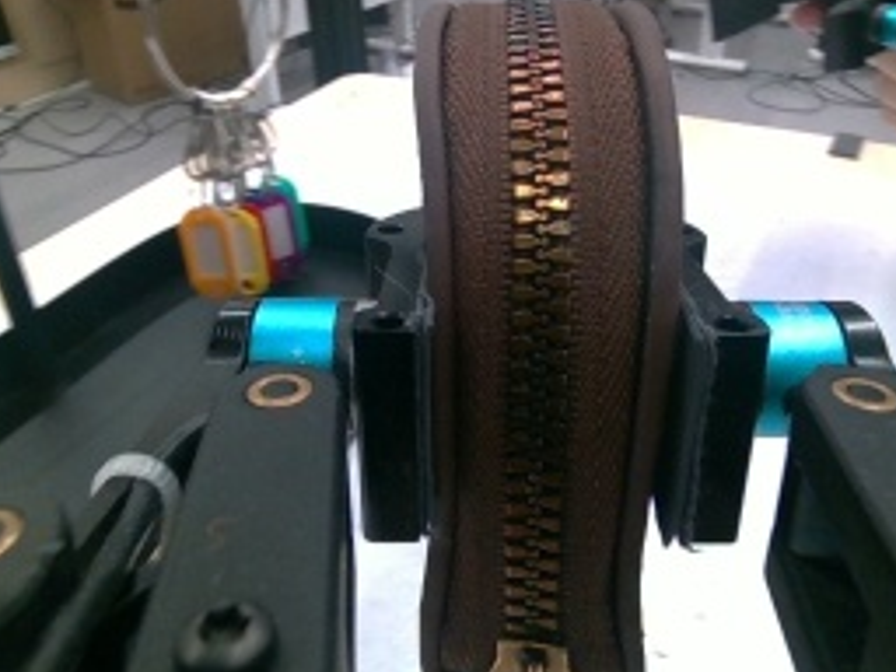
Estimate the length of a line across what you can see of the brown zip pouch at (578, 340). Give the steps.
True size ≈ 2.6 cm
Opposite edges: (433, 342), (675, 340)
Apparent size = √((675 − 433)² + (342 − 340)²) = 242 px
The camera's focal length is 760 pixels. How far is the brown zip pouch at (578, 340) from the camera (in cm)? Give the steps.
Depth = focal length × true size ÷ apparent size = 760 × 2.6 ÷ 242 = 8.2 cm
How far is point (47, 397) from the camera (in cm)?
32.8
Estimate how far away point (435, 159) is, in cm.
8.4
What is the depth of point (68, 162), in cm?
209.3
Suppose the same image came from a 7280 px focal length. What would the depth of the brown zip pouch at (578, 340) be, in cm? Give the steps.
Depth = focal length × true size ÷ apparent size = 7280 × 2.6 ÷ 242 = 78.2 cm
